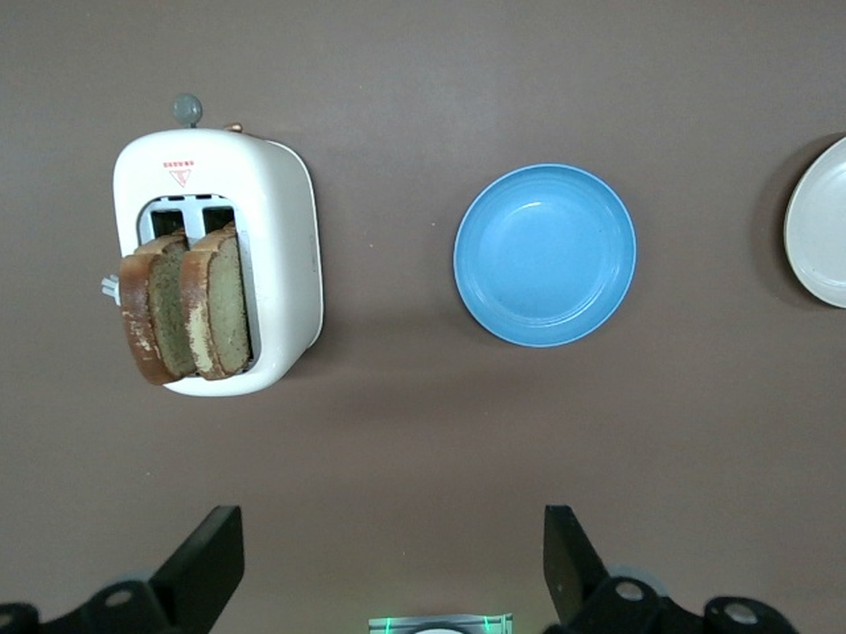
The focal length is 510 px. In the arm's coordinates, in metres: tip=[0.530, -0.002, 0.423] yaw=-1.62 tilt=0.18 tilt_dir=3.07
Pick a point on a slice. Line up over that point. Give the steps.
Slice: at (209, 280)
Going straight down, the gripper lands at: (419, 277)
Error right in the picture ~ -0.140 m
Error up in the picture ~ 0.040 m
Picture right, in the arm's axes = (cos(yaw), sin(yaw)) = (cos(-1.62), sin(-1.62)) = (-0.049, -0.999)
Picture up, in the arm's axes = (-sin(yaw), cos(yaw)) = (0.999, -0.049)
Move = error right * picture right + error up * picture up = -0.140 * (-0.049, -0.999) + 0.040 * (0.999, -0.049) = (0.047, 0.138) m
Goal = tip + move = (0.530, -0.002) + (0.047, 0.138) = (0.577, 0.136) m
Distance to move = sqrt(0.047**2 + 0.138**2) = 0.146 m
Lined up before moving (within 0.02 m)? 0.146 >= 0.02, so no
